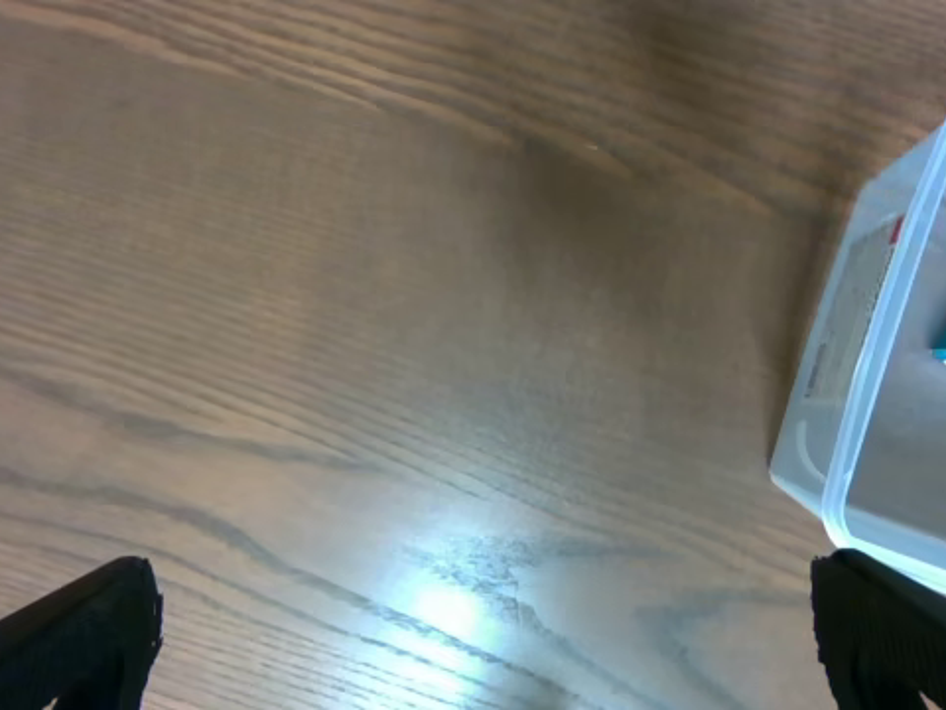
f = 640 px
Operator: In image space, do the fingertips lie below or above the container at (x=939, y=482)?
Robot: Below.
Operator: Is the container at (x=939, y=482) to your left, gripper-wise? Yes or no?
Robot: No.
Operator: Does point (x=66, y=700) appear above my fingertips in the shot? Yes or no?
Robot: No.
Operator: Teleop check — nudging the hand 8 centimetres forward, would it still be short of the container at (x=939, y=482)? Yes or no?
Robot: Yes.
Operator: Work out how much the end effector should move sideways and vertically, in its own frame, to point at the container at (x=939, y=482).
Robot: Right: 21.5 centimetres, down: 12.3 centimetres.
